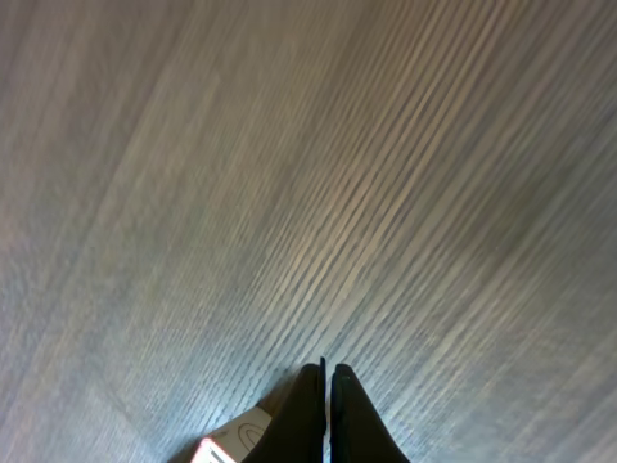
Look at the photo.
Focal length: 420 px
Depth-wise, the spot at (422, 390) or the spot at (600, 409): which comes first?
the spot at (600, 409)
Estimate the true distance between the spot at (422, 390) and the spot at (62, 50).
25.8 cm
Determine whether the spot at (62, 50) is positioned farther from the camera than the spot at (185, 434). (Y/N)
Y
Checking: how far is the spot at (268, 148) from my camera right now?
17.3 cm
